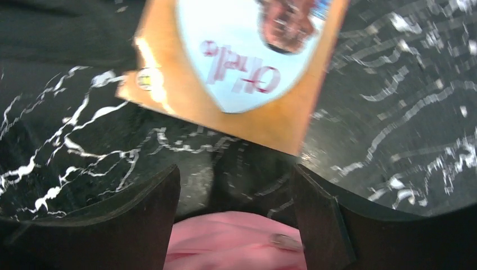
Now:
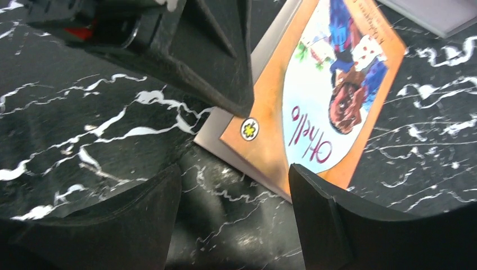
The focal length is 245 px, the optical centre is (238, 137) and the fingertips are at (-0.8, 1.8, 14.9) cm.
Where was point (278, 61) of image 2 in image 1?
[164, 1]
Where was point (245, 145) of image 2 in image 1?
[148, 96]
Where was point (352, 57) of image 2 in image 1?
out of view
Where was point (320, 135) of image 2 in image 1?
[258, 63]
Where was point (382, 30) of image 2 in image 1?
out of view
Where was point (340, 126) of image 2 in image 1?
[286, 46]
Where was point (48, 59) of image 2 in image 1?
[22, 74]
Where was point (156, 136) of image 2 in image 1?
[117, 112]
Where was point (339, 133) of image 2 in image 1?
[286, 54]
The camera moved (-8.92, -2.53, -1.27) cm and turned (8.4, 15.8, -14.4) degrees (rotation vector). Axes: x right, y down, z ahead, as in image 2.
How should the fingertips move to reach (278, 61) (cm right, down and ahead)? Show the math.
In image 1: (164, 1)
Lens distortion: small
With the camera's turn undone = (164, 1) rotated by (-8.4, -15.8, 14.4) degrees = (127, 10)
Disparity in x = 127 − 278 = -151 px
Pixels from centre = 127 − 238 = -111 px
Depth = (focal length × move right − pixels from centre × move ahead) ÷ disparity = (245 × (-8.92) − (-111) × (-1.27)) ÷ (-151) = (-2185.4 − 140.97) ÷ (-151) = -2326.37 ÷ (-151) = 15.4 cm
Right of the camera = (x − centre x) × depth ÷ focal length = (278 − 238) × 15.4 ÷ 245 = 2.5 cm
Down from the camera = (y − centre y) × depth ÷ focal length = (61 − 137) × 15.4 ÷ 245 = -4.8 cm
Offset = (right, down, depth) − fingertips = (2.5, -4.8, 15.4) − (-0.8, 1.8, 14.9) = (3.3, -6.6, 0.5) cm
If I closed now, would that point be between the fingertips? no
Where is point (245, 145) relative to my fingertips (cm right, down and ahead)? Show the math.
In image 1: (148, 96)
Lens distortion: small
With the camera's turn undone = (148, 96) rotated by (-8.4, -15.8, 14.4) degrees = (75, 96)
Disparity in x = 75 − 245 = -170 px
Pixels from centre = 75 − 238 = -163 px
Depth = (focal length × move right − pixels from centre × move ahead) ÷ disparity = (245 × (-8.92) − (-163) × (-1.27)) ÷ (-170) = (-2185.4 − 207.01) ÷ (-170) = -2392.41 ÷ (-170) = 14.1 cm
Right of the camera = (x − centre x) × depth ÷ focal length = (245 − 238) × 14.1 ÷ 245 = 0.4 cm
Down from the camera = (y − centre y) × depth ÷ focal length = (145 − 137) × 14.1 ÷ 245 = 0.5 cm
Offset = (right, down, depth) − fingertips = (0.4, 0.5, 14.1) − (-0.8, 1.8, 14.9) = (1.2, -1.3, -0.8) cm
If I closed now, would that point be between the fingertips? maybe
